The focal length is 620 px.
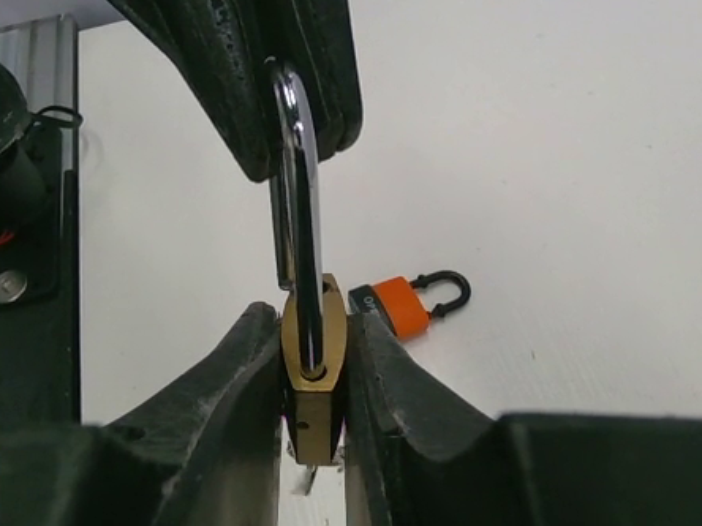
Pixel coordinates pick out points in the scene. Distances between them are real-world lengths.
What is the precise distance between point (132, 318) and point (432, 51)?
1.233ft

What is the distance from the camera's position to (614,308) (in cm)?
43.2

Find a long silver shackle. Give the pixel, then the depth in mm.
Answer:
(294,185), 99 mm

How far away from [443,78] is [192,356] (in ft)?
1.12

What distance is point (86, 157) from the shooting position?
558 mm

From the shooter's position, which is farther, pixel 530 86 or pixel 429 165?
pixel 530 86

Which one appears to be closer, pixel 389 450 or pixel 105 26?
pixel 389 450

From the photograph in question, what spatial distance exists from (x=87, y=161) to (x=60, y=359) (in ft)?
0.67

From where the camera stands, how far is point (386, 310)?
16.66 inches

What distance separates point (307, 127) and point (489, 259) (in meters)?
0.38

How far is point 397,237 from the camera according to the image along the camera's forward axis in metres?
0.48

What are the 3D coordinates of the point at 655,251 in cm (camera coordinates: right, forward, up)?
(22.0, 45.5, 0.8)

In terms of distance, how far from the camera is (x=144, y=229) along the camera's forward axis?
50.5cm

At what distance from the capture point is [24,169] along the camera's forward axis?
0.47 metres

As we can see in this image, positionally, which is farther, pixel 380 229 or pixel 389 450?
pixel 380 229

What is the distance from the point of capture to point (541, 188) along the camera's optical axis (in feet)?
1.62

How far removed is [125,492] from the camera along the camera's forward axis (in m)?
0.04

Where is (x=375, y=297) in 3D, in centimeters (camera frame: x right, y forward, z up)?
(1.7, 42.9, -2.4)

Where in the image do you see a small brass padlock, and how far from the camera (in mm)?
[317, 371], 116 mm
